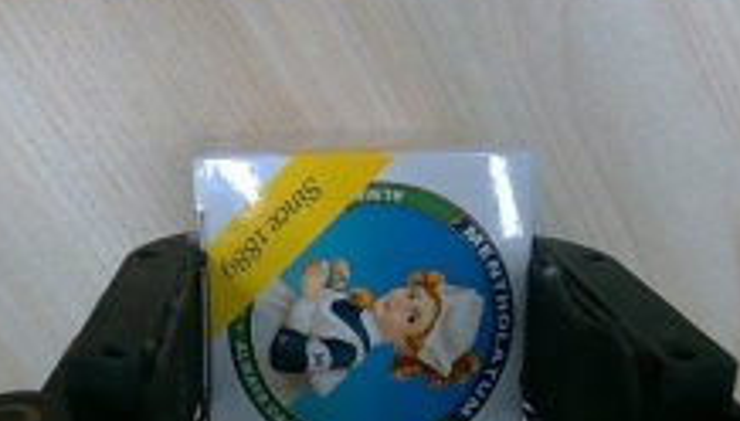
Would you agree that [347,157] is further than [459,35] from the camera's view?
No

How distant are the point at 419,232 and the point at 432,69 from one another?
6.7cm

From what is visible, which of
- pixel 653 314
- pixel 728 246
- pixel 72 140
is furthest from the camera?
pixel 728 246

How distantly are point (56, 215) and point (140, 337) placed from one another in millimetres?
88

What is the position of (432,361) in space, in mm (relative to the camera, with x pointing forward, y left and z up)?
(101, -8, -21)

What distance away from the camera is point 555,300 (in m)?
0.093

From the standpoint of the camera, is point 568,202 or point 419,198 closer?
point 419,198

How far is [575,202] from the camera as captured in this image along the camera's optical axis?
167mm

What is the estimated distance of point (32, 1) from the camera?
5.68 inches

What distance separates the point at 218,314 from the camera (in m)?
0.099

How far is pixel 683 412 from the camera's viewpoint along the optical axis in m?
0.074

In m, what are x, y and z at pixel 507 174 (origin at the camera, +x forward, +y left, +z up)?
(0.100, -0.018, 0.005)

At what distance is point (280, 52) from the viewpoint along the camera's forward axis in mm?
153

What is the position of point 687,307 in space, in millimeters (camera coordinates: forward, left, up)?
(174, -72, -22)

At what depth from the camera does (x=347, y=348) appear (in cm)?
9.9

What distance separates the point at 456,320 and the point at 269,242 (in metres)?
0.027

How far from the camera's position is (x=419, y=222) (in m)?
0.099

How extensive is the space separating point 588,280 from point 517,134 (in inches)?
2.96

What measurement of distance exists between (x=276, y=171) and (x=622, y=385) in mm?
49

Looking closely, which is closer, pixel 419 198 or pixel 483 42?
pixel 419 198

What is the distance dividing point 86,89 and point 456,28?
7.8 cm

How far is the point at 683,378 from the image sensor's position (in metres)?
0.073

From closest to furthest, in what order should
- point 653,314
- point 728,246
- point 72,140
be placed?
point 653,314 → point 72,140 → point 728,246
